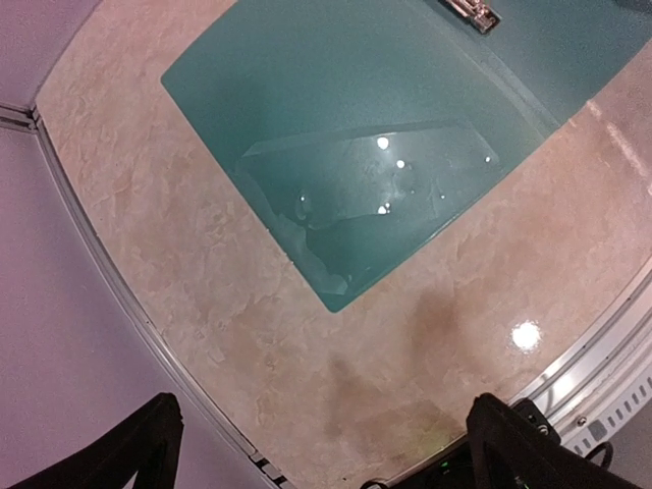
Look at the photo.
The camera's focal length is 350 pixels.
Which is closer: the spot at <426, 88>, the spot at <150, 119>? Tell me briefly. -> The spot at <426, 88> sits closer.
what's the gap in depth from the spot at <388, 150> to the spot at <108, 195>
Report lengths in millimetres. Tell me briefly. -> 72 mm more distance.
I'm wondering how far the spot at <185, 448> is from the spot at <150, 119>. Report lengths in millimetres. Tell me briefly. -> It comes to 359 mm.
